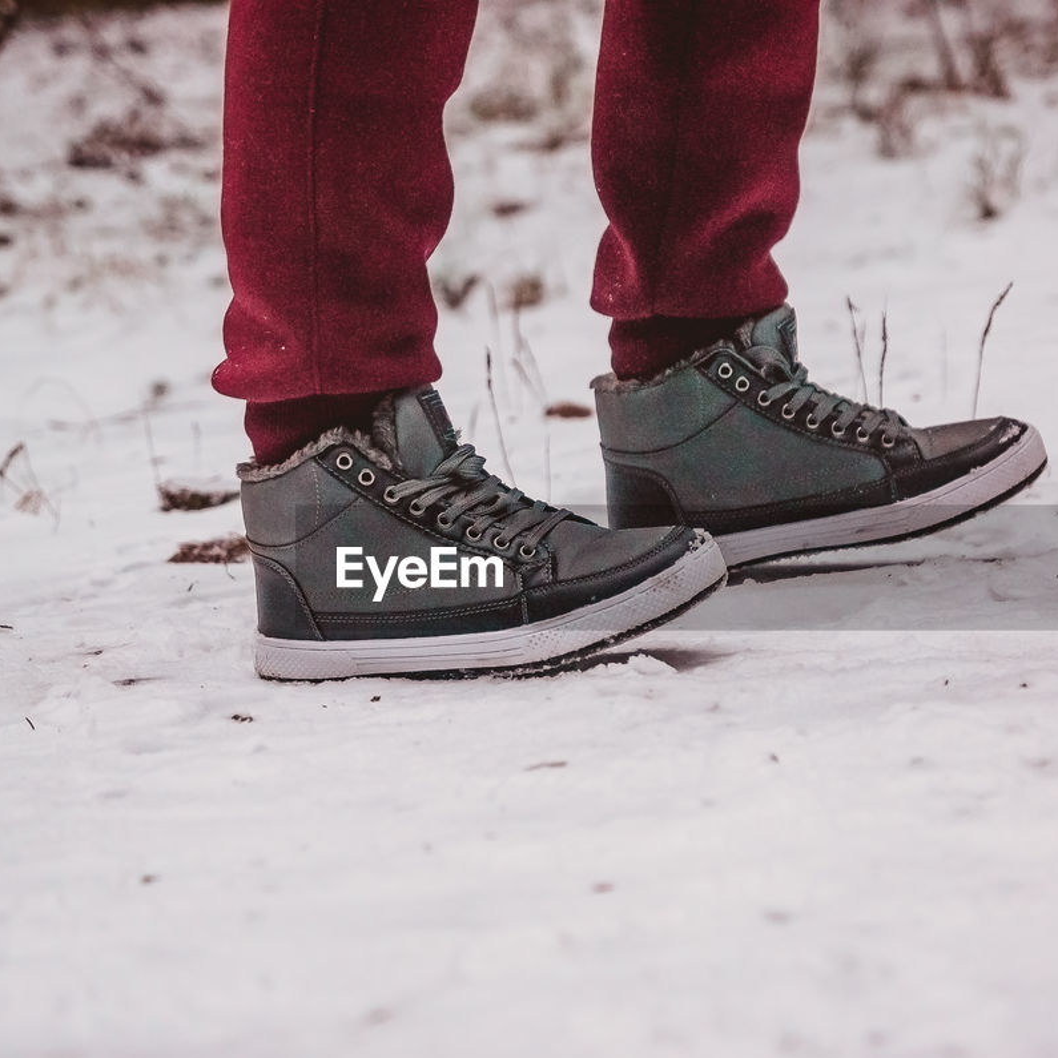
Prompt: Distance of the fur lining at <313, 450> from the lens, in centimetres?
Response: 99.3

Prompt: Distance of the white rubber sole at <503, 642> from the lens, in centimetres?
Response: 99.6

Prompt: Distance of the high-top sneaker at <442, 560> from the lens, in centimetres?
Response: 99.9

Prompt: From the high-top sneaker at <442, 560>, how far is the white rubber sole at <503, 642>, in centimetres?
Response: 6.0

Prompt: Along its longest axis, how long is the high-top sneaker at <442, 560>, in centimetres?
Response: 27.7

